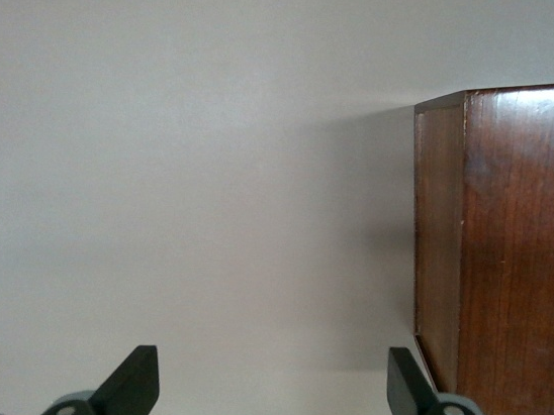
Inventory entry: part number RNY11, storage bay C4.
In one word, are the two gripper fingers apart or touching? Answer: Apart
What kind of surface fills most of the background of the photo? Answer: A plain, pale surface
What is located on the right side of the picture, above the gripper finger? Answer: A brown wooden box-like object
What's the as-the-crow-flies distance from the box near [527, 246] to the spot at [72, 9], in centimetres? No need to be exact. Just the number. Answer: 64
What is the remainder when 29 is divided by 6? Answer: The remainder when 29 is divided by 6 is 5.
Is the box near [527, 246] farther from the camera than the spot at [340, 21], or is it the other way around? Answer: spot at [340, 21]
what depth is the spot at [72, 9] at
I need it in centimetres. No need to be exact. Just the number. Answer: 56
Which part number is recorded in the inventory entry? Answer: RNY11
